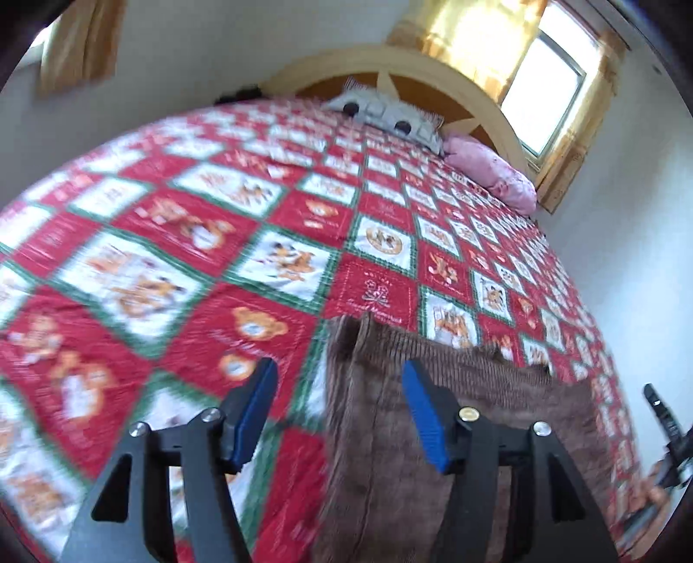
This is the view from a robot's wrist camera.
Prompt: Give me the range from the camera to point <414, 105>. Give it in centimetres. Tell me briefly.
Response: Roughly 120.4 cm from the viewpoint.

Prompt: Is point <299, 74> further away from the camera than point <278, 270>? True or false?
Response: true

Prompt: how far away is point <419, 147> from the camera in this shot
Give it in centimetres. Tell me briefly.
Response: Approximately 106.7 cm.

